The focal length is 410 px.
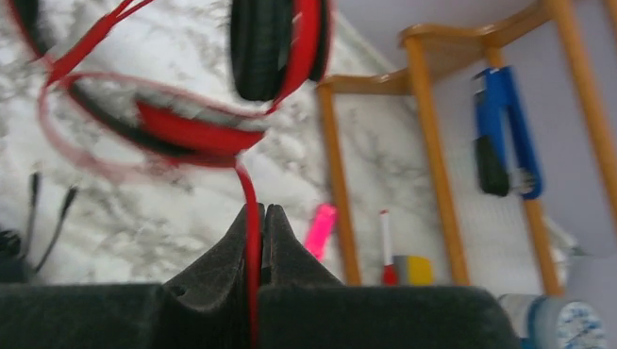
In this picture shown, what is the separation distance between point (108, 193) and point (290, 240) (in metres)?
0.396

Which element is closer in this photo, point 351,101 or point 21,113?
point 21,113

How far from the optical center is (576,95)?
34.9cm

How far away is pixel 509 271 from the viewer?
1.797 feet

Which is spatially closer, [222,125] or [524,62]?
[222,125]

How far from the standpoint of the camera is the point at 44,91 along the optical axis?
0.430m

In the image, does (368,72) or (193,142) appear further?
(368,72)

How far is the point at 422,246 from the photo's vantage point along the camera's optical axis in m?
0.595

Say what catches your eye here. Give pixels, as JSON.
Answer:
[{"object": "thin red cable", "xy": [252, 200]}]

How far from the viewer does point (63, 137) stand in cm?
42.9

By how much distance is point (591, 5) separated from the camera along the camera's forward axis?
1.337 feet

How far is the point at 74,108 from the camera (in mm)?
440

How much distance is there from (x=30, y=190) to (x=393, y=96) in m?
0.501

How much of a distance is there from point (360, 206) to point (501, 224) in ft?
0.589

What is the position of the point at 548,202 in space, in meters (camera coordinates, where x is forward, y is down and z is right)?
(0.706, 0.046, 0.398)

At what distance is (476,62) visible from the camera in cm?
52.6

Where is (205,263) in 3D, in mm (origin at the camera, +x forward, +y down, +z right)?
(89, 20, -23)

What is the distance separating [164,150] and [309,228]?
0.318 meters
